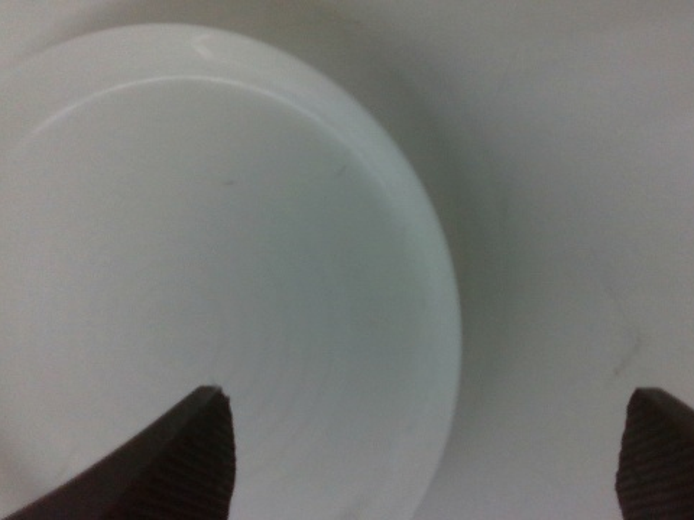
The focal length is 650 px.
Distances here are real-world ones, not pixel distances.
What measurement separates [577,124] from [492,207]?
34 mm

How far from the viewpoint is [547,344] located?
188 mm

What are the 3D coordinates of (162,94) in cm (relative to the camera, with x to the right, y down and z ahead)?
(-5.7, -5.1, 20.7)

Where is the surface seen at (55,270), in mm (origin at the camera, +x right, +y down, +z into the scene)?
(-92, 3, 213)

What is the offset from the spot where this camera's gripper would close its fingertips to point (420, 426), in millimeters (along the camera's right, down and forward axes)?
(8, 17, 74)

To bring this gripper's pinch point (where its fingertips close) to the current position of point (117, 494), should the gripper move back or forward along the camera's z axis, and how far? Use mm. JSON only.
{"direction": "back", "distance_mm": 37}

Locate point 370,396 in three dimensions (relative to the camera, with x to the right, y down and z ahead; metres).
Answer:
(0.007, 0.041, 0.196)

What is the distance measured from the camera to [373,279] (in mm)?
196

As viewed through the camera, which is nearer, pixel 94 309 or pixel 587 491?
pixel 587 491

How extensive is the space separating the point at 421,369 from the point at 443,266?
0.031m

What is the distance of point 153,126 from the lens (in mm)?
208

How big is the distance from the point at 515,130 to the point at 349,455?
10.9 centimetres

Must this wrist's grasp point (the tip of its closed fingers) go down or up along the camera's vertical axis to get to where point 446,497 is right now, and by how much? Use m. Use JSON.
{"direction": "down", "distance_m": 0.038}

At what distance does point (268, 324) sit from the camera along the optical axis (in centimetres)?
20.2

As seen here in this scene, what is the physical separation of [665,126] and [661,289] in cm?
4.6

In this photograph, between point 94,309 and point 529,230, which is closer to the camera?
point 529,230

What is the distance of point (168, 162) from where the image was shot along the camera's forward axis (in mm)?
207

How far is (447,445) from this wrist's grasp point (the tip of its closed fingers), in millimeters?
80

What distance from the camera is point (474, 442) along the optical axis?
0.191m

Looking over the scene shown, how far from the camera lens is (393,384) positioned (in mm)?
195

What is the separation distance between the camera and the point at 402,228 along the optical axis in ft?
0.636

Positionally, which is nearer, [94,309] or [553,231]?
[553,231]

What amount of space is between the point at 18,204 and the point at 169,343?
2.60 inches

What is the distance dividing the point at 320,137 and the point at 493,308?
0.073 m

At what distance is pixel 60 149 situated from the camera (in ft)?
0.695
